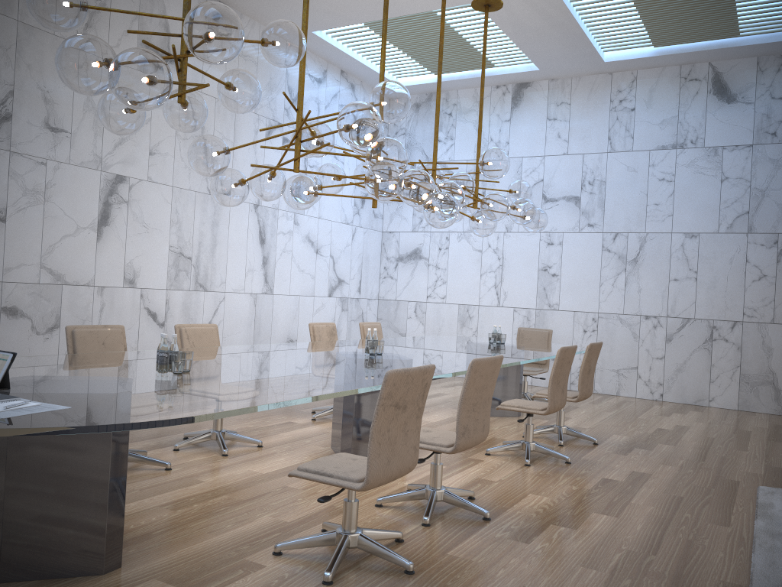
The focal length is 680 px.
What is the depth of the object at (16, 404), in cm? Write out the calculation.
Edge pixels: (0, 406), (29, 401)
Actual span ≈ 11.3 cm
Span in pixels = √((29 - 0)² + (406 - 401)²) = 29 px
Depth = focal length · actual span / span in pixels = 680 · 11.3 / 29 = 265.0 cm
